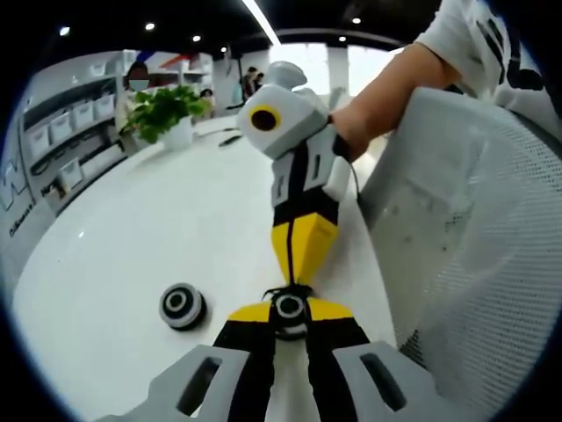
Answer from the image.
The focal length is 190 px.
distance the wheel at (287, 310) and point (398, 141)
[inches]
9.2
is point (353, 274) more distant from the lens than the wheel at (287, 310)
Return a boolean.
True
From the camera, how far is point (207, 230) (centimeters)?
22.1
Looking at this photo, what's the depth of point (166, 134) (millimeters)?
578
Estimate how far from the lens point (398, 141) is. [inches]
7.7
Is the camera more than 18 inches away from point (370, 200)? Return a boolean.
False
